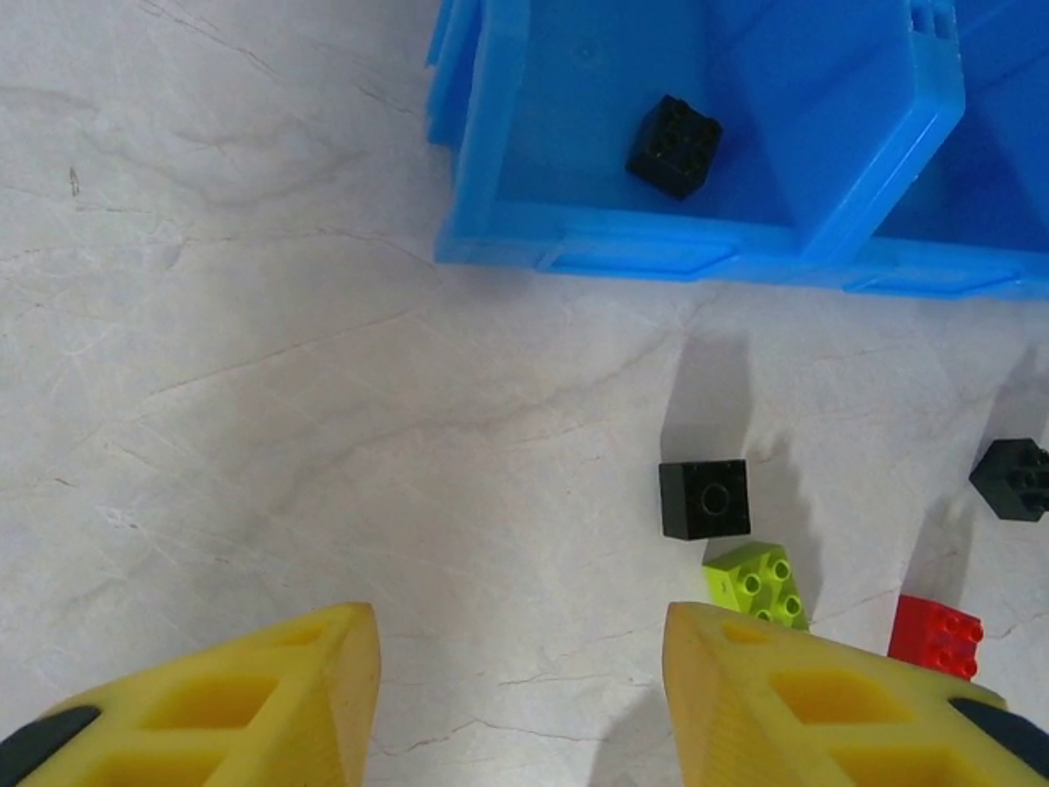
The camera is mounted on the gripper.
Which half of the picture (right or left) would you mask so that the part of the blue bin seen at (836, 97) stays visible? Left
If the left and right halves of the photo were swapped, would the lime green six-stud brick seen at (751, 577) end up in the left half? Yes
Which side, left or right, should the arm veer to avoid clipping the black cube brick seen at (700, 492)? Left
